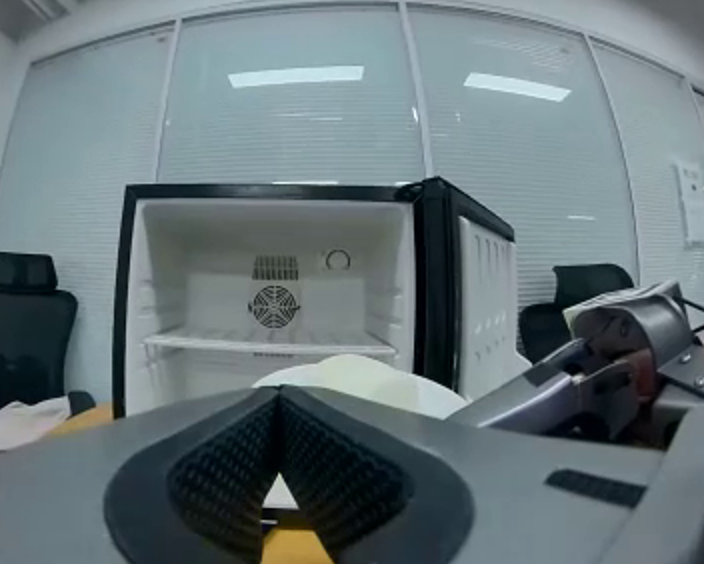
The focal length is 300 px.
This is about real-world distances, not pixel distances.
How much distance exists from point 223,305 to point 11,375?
1000 millimetres

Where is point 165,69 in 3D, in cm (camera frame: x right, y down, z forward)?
(-79.3, -95.2, 96.4)

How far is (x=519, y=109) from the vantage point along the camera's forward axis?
44.77 inches

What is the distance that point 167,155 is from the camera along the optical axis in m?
0.967

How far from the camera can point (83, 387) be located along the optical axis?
0.902 metres

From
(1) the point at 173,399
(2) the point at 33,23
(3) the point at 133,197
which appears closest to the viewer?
(3) the point at 133,197

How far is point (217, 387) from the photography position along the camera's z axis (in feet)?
1.696

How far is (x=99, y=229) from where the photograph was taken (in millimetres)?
930

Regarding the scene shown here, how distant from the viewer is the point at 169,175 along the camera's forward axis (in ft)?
3.180

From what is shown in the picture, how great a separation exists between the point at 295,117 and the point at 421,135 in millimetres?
489

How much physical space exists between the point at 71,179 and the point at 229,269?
113.8 cm

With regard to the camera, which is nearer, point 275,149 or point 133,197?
point 133,197

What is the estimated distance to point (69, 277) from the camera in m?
0.909

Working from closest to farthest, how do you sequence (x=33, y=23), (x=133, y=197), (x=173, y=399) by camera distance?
(x=133, y=197) < (x=173, y=399) < (x=33, y=23)

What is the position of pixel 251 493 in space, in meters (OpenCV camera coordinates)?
(-0.030, 0.073, 0.090)

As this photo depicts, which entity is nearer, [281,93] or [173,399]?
[173,399]

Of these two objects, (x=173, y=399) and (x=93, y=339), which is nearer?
(x=173, y=399)

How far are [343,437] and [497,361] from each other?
54.3 cm

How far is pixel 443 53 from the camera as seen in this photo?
1103 mm

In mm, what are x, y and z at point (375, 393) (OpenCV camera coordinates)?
(15, 65, 177)

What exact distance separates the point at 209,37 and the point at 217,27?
0.230 ft

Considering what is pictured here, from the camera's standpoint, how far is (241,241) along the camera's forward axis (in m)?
0.527

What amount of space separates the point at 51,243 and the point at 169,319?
112.5 centimetres
